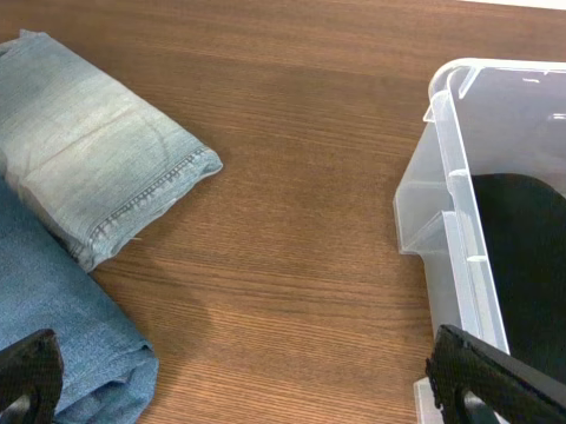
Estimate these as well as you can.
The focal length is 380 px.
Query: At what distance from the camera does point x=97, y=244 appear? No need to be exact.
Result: about 11 in
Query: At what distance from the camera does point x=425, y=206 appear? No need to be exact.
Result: about 11 in
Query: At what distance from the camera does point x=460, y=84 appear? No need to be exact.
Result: about 11 in
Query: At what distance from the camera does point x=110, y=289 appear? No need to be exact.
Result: about 12 in
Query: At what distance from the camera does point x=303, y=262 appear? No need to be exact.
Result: about 13 in
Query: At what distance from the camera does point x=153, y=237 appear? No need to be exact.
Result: about 13 in
